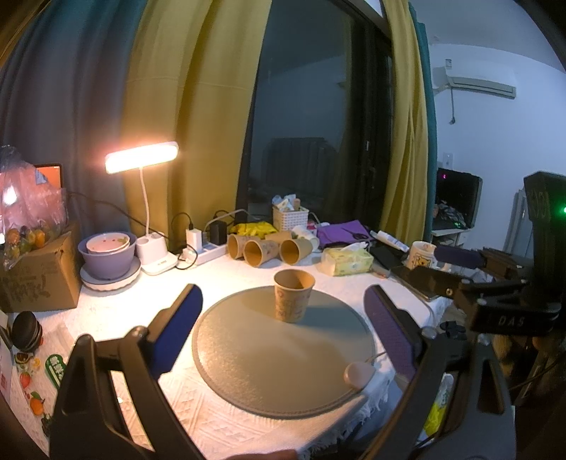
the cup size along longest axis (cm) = 10.2
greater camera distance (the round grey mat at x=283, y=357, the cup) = cup
